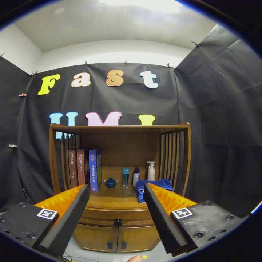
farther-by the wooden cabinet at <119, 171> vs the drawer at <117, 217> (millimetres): 376
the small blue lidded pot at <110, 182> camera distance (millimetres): 588
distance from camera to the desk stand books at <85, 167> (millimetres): 547
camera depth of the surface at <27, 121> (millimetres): 942
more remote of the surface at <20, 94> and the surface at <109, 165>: surface at <20, 94>
